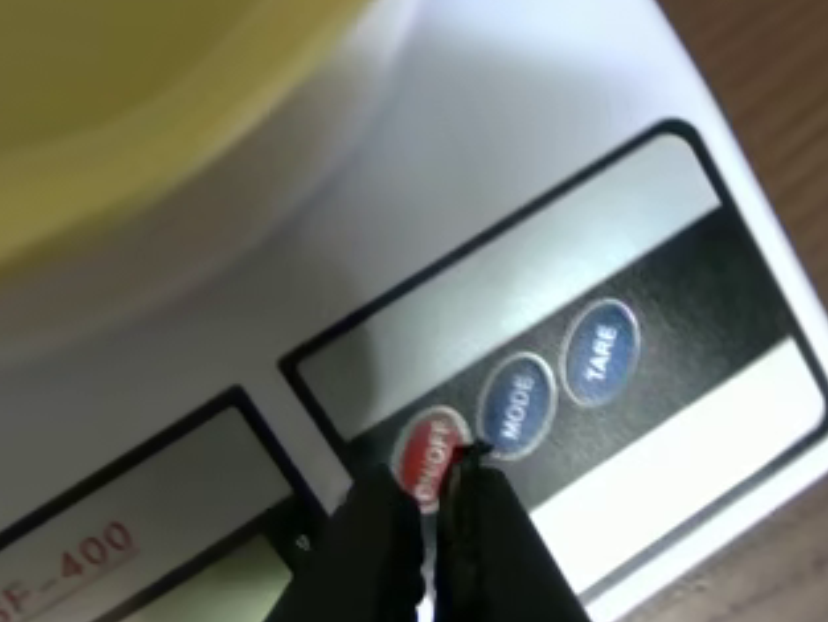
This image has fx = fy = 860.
To crop the red button at (427, 451) out of the photo while keeping the TARE button at (604, 350), which edge should you trim from: top or bottom?
bottom
Seen from the camera, in which direction would pushing the TARE button at (604, 350) sideways first bring it nearer to the red button at (427, 451): left or right?
left
Tracing a straight line with your finger from the TARE button at (604, 350) toward the red button at (427, 451), do you move left or right?
left
